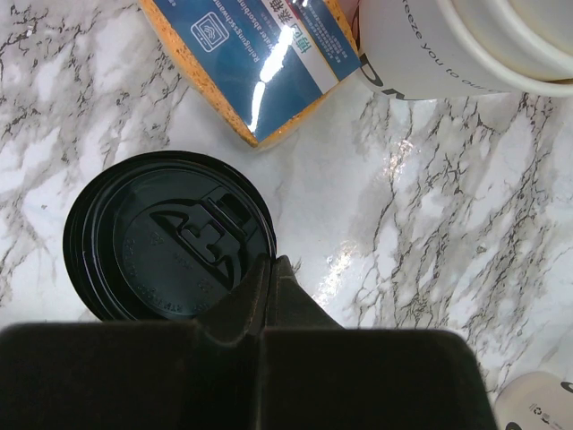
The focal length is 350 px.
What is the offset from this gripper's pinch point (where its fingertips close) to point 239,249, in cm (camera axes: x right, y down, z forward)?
(-1.5, -0.5, 0.6)

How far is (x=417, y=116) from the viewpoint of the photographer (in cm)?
20.2

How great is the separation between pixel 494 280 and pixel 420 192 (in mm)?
82

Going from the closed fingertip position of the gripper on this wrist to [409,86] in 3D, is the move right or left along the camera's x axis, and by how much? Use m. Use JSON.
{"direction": "right", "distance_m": 0.058}

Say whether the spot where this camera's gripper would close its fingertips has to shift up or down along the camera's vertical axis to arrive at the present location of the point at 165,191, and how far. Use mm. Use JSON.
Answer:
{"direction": "up", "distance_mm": 31}

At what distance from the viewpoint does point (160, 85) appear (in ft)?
0.60

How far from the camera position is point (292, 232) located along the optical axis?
0.676 feet

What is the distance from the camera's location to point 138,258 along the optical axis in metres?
0.16

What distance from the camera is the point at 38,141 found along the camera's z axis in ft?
0.59

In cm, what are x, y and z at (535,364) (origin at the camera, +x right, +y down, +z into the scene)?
(17.5, 10.3, 24.6)

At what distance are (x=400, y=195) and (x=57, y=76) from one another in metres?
0.20

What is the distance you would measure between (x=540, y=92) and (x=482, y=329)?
18.7 centimetres

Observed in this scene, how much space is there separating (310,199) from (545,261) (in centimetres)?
16.6

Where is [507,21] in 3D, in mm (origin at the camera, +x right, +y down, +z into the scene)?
(47, -43, 75)

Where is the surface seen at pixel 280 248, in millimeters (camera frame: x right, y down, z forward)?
(-5, 17, 207)

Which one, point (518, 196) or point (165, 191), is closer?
point (165, 191)

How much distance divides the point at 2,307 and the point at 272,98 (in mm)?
188

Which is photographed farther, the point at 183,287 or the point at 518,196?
the point at 518,196

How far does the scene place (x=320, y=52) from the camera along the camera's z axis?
15.8 cm

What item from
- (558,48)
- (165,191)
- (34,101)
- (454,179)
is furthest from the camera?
(454,179)

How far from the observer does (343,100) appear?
196 millimetres

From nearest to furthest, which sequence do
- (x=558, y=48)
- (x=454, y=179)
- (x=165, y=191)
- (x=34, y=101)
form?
(x=558, y=48), (x=165, y=191), (x=34, y=101), (x=454, y=179)

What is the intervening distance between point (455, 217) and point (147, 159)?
7.05 inches

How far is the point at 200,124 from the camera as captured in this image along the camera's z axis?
0.619ft

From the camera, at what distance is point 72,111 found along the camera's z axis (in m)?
0.18

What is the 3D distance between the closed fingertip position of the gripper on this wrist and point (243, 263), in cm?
1.5

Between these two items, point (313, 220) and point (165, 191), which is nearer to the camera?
point (165, 191)
